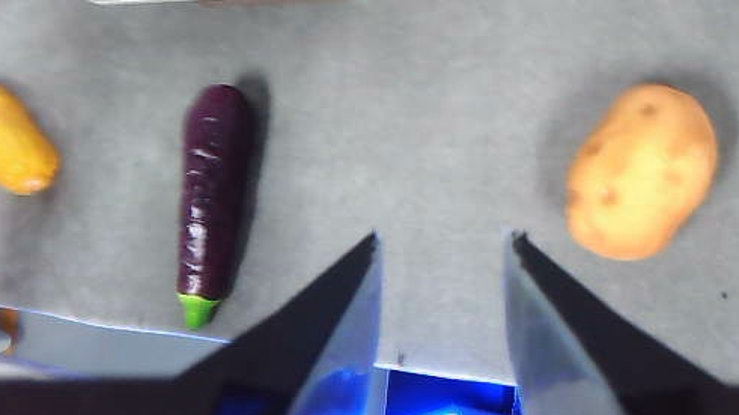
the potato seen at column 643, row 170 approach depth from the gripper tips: 0.18 m
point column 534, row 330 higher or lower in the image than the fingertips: lower
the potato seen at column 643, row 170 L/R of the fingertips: right
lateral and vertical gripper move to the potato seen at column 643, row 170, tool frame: right by 0.09 m, down by 0.07 m
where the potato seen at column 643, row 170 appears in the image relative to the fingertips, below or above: above
